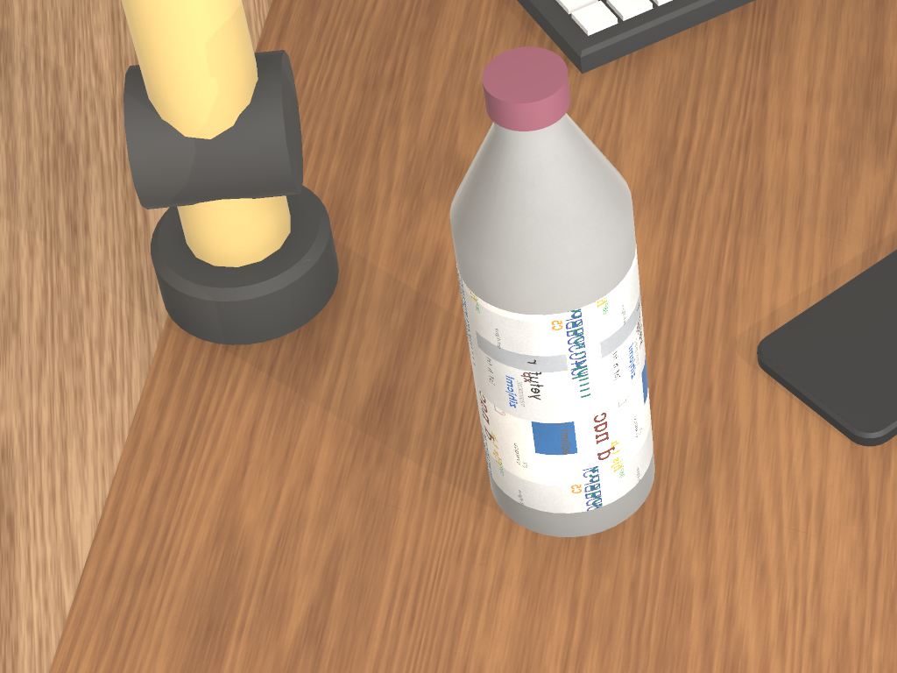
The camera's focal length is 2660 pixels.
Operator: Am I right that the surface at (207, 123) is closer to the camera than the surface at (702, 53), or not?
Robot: yes
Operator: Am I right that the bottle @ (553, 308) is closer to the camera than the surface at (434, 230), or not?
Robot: yes
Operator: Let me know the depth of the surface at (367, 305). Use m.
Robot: 1.159 metres
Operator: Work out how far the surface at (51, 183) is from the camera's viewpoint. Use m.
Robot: 1.238 metres
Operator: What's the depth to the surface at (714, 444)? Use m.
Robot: 1.082 metres
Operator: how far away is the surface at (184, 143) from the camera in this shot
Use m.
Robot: 1.081 metres
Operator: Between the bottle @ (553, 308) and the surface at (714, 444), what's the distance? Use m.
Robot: 0.148 metres
